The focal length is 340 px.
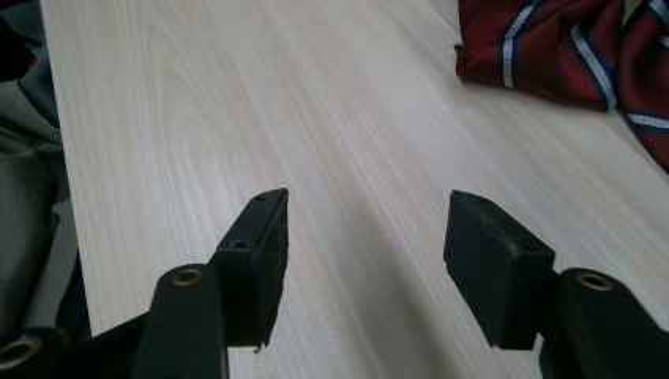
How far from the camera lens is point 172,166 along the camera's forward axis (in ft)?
0.57

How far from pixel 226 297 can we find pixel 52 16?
27.3 centimetres

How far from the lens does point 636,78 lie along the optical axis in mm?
140

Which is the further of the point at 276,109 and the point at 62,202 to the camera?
the point at 62,202

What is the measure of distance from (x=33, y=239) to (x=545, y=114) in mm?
323

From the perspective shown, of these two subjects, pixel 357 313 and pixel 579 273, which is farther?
pixel 357 313

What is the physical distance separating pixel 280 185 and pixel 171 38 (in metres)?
0.12

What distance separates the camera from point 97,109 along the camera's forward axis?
0.20m

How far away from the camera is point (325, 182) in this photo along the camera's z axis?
6.23 inches

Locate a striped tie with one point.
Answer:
(553,48)

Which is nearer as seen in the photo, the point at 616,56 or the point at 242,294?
the point at 242,294

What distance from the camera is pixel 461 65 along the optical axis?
16.0 centimetres

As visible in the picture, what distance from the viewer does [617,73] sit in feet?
0.46

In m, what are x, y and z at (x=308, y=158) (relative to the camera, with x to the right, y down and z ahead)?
(-0.012, -0.015, 0.164)

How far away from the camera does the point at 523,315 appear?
71mm

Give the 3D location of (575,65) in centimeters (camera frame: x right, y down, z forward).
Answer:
(10.2, -5.2, 14.4)

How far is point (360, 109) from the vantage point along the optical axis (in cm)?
16.9

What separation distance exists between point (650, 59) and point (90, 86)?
0.932ft
